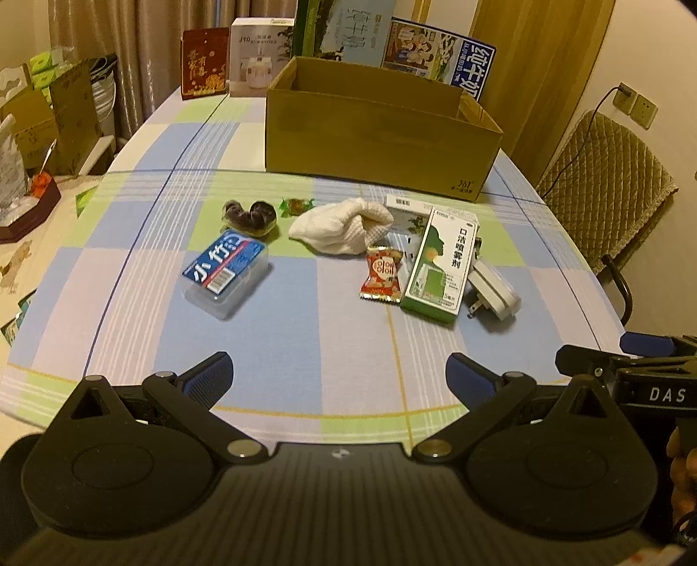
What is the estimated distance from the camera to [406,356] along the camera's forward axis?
0.955ft

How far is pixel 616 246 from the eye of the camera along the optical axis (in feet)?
2.178

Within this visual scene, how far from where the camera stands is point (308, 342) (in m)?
0.287

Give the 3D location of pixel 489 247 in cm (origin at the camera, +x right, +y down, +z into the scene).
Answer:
(20.9, -4.1, 42.0)

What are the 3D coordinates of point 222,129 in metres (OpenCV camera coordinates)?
(-0.217, -0.271, 0.530)

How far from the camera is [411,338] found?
30.5 centimetres

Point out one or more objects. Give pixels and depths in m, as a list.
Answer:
- blue label (227,274): 0.282 m
- crumpled white knit cloth (344,227): 0.338 m
- open brown cardboard box (375,144): 0.418 m
- green-wrapped candy (296,206): 0.393 m
- red snack packet (382,274): 0.333 m
- green-and-white spray box (440,266): 0.315 m

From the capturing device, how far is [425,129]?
1.291 feet

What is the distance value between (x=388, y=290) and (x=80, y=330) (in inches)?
12.61

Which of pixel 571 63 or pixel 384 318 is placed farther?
pixel 571 63

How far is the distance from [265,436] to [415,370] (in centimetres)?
14.4

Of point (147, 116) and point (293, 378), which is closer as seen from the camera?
point (293, 378)

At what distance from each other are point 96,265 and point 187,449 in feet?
1.150

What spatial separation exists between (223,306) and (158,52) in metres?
1.626

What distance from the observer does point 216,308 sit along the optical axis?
0.283 metres

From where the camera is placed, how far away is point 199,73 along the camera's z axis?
0.570m

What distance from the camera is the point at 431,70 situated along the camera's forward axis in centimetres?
65.6

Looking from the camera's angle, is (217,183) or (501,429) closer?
(501,429)
